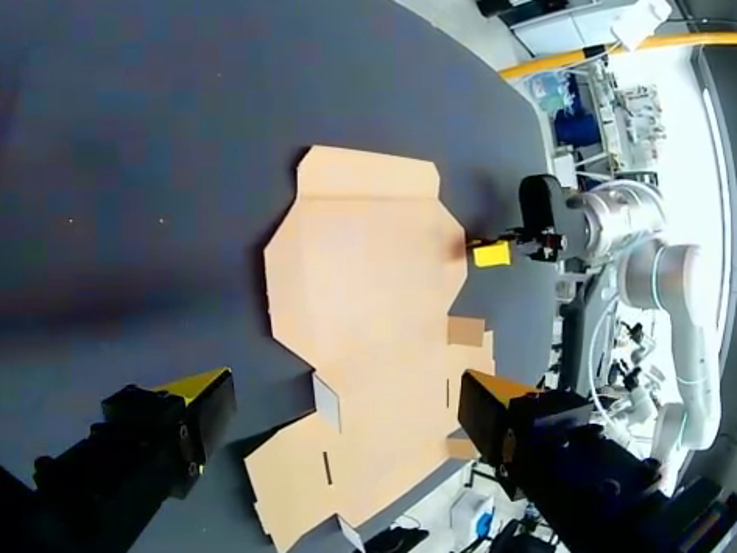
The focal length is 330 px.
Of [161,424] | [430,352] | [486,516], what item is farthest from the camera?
[486,516]

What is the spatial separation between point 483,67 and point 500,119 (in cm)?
10.1

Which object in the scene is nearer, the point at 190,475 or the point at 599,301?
the point at 190,475

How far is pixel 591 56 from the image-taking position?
24.96 inches

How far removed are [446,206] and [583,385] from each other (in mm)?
1498

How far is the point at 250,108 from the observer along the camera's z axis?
0.209 metres

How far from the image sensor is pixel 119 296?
0.157 meters

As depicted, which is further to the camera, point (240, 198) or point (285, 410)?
point (285, 410)

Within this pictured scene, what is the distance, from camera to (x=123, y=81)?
0.466ft

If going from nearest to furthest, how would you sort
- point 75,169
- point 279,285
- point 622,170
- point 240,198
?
point 75,169
point 240,198
point 279,285
point 622,170

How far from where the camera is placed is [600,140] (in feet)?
10.369

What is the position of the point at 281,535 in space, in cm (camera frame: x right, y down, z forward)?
(-7.6, 24.7, 23.1)

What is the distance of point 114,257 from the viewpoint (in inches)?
6.07

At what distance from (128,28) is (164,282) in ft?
0.614

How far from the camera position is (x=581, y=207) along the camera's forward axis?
1.228 feet

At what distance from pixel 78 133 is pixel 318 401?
0.270 m

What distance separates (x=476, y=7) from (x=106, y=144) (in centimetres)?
341.9

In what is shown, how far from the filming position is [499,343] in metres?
0.503

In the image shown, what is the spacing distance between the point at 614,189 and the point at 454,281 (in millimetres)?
319

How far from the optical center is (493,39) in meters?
2.365

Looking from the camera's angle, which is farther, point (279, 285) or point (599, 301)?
point (599, 301)

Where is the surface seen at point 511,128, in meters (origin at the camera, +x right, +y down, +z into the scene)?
(0.281, -0.279, 0.545)

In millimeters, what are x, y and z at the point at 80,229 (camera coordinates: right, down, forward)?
(-169, -25, 137)
